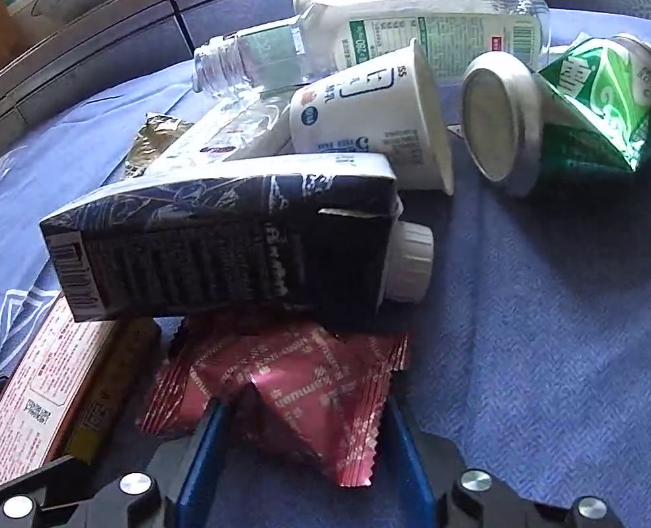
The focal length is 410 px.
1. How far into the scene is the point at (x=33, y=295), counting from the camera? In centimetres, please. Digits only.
22.1
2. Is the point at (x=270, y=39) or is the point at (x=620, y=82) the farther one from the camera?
point at (x=270, y=39)
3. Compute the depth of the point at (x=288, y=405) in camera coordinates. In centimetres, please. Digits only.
10.8
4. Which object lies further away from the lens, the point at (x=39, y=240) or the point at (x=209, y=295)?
point at (x=39, y=240)
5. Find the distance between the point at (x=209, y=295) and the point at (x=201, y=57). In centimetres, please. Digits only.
15.4
